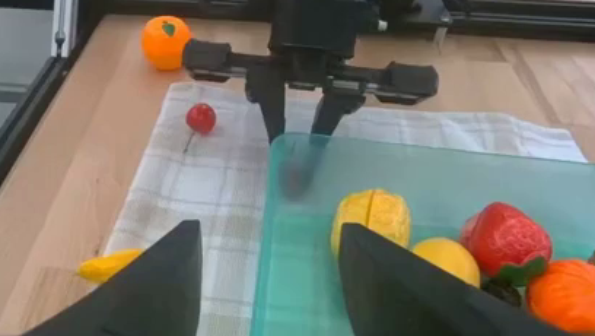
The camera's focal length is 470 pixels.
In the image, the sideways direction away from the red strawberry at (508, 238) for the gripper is left.
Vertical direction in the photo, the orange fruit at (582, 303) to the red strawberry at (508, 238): up.
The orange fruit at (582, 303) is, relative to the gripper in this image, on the right.
